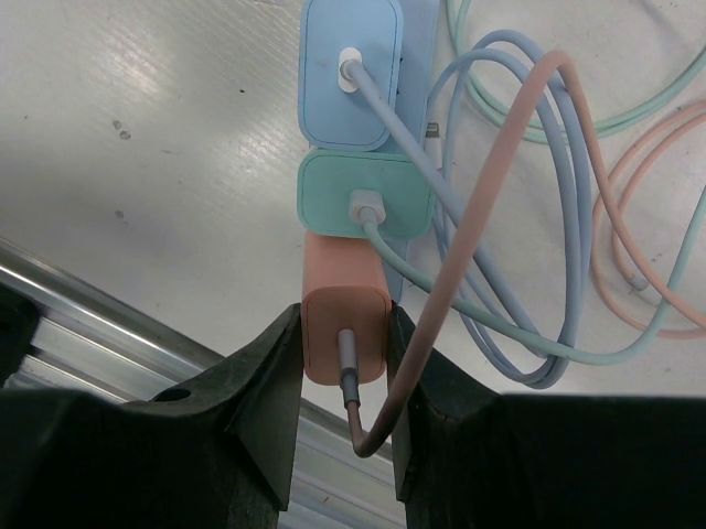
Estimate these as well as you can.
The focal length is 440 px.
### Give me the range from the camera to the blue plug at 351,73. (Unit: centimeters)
9.8 centimeters

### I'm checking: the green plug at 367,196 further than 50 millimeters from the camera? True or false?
true

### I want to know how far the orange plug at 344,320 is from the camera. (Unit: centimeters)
13.0 centimeters

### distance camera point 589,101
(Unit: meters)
0.186 meters

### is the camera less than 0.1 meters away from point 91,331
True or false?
false

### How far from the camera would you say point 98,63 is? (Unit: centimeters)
18.0 centimeters

